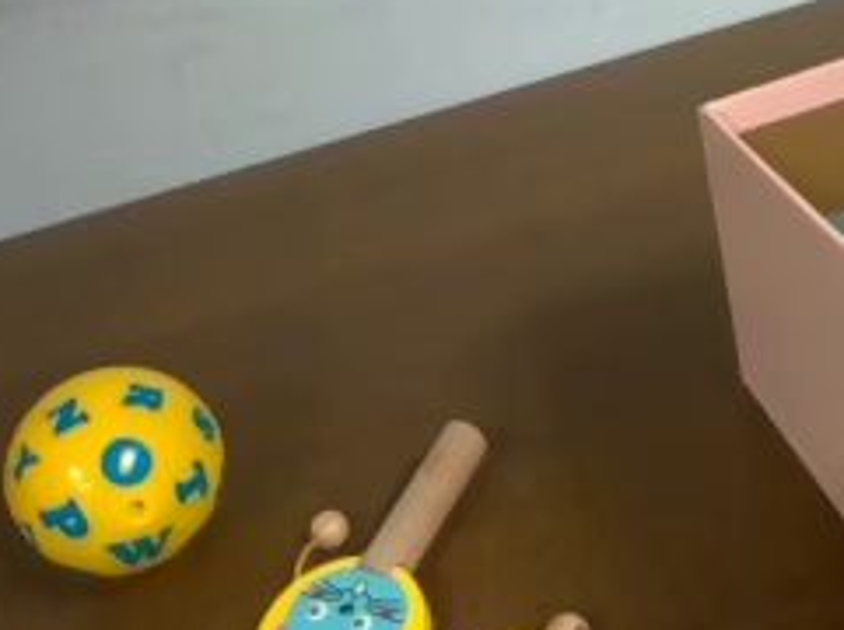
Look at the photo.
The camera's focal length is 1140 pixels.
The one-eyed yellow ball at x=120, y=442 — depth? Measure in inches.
13.0 in

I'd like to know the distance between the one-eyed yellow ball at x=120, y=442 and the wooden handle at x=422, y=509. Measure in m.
0.090 m

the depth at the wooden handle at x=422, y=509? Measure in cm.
34.2 cm

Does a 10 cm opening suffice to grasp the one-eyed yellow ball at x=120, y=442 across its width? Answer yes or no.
yes

